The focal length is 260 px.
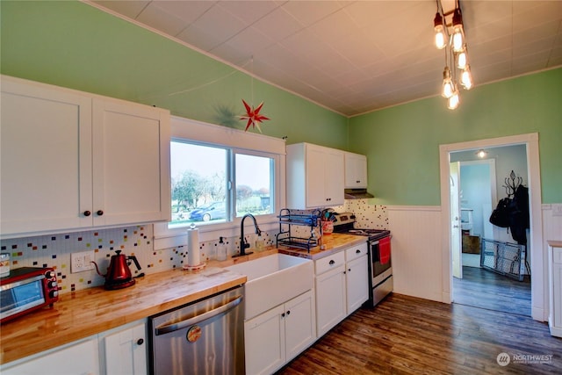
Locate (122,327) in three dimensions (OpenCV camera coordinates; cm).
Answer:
(-78, 68, 127)

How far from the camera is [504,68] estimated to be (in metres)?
2.80

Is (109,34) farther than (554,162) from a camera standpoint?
No

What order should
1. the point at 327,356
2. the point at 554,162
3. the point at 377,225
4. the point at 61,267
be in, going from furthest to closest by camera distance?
the point at 377,225 → the point at 554,162 → the point at 327,356 → the point at 61,267

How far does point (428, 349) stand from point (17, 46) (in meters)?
3.82

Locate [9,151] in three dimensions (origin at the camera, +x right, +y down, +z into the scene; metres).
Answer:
(-1.26, -0.17, 1.21)

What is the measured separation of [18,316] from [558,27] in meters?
4.07

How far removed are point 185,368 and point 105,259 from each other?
87 centimetres

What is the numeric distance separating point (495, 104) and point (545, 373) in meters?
2.75

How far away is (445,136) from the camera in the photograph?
11.4ft

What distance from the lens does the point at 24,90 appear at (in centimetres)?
124

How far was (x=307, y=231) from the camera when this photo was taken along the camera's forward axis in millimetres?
3359

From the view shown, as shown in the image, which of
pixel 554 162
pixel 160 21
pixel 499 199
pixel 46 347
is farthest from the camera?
pixel 499 199

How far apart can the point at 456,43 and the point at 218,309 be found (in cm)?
216

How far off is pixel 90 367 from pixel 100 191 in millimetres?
856

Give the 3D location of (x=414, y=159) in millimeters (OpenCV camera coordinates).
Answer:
(1910, -401, 3699)

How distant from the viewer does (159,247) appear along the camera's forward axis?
78.4 inches

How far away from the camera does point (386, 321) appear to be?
2967mm

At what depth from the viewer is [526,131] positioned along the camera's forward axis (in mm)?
2953

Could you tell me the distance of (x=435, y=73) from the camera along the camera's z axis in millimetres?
2873

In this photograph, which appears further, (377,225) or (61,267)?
(377,225)

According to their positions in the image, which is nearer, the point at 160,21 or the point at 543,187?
the point at 160,21

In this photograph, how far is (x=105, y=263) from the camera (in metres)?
1.73
